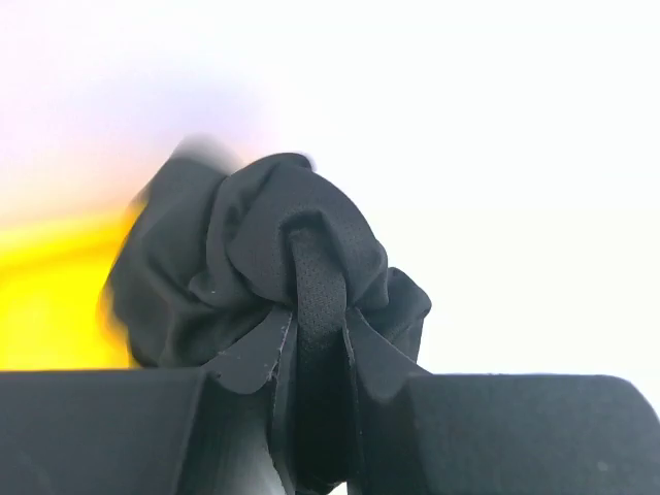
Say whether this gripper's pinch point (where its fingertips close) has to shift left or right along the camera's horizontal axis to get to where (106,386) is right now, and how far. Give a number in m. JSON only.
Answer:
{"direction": "left", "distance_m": 0.016}

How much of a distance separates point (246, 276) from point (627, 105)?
54.2cm

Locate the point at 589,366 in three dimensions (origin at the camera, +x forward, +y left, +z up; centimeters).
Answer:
(47.2, -31.6, -13.6)

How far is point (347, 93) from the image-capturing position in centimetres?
37.4

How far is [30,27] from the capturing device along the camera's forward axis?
0.327m

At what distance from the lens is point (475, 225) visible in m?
0.532

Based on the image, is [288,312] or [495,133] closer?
[288,312]

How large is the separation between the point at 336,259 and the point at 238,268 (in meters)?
0.033

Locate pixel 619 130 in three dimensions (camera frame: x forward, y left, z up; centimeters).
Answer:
(50.3, -37.5, 15.2)

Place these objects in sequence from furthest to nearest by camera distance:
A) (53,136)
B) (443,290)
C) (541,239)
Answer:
(541,239) > (443,290) > (53,136)

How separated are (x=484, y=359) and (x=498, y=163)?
23.5 cm

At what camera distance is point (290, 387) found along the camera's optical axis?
0.092 m

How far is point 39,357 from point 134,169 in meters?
0.215

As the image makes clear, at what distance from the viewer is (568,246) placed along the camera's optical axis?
0.537 metres

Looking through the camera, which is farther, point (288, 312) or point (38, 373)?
point (288, 312)

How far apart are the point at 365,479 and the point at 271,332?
0.140 feet

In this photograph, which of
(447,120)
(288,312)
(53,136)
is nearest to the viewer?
(288,312)

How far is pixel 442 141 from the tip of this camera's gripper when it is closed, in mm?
342

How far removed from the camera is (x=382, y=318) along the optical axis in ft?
0.441

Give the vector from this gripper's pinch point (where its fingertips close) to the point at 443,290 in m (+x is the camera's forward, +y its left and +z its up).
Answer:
(0.338, -0.148, -0.029)

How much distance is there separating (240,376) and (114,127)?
1.156 ft

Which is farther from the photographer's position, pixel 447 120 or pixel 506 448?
pixel 447 120

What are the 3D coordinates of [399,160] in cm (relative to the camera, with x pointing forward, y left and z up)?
(43.9, -8.4, 9.9)

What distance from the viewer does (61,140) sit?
0.349m

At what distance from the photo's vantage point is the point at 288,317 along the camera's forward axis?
11.4 centimetres

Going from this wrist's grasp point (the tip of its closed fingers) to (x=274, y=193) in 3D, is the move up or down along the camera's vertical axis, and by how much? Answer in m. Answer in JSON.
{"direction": "up", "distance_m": 0.037}

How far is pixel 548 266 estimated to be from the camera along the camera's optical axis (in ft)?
1.709
